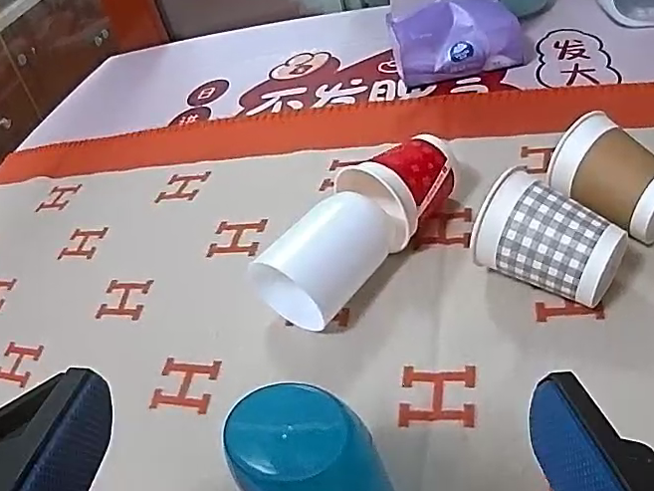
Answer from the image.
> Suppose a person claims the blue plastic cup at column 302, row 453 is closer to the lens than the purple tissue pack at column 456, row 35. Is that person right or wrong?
right
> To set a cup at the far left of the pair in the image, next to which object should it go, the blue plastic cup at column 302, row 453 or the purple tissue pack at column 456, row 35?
the blue plastic cup
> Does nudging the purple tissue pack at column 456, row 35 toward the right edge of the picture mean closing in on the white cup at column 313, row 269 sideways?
no
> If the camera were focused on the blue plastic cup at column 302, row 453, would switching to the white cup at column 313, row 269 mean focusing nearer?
no
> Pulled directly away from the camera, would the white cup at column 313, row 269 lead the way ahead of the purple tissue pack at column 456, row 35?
no
